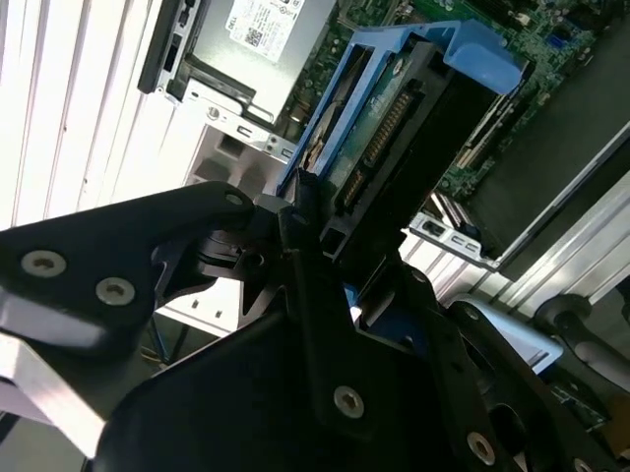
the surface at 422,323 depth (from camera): 3.8 inches
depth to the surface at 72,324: 2.4 inches
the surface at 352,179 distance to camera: 4.9 inches
